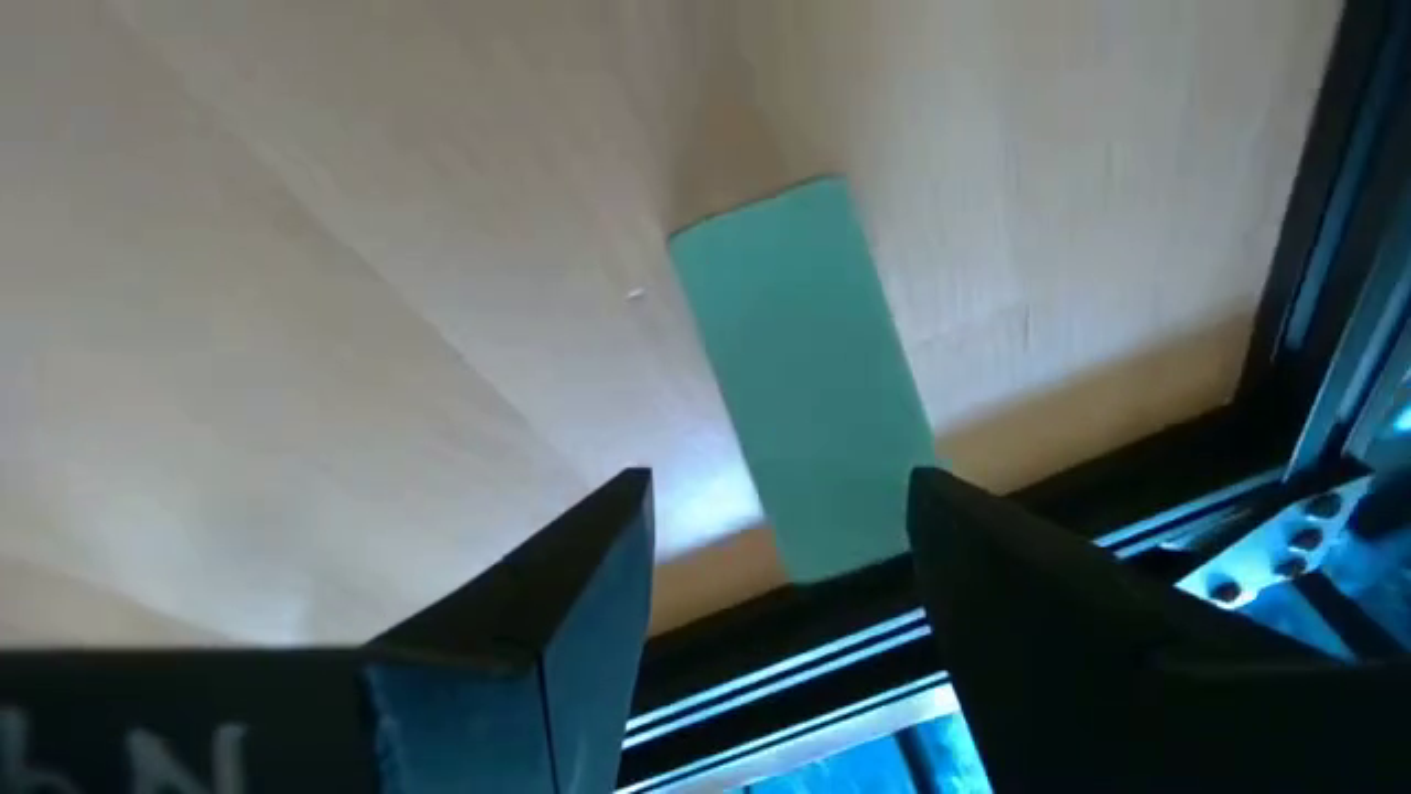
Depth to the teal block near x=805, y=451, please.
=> 111 mm
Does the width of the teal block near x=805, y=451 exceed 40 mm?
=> No
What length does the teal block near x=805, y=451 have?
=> 59 mm
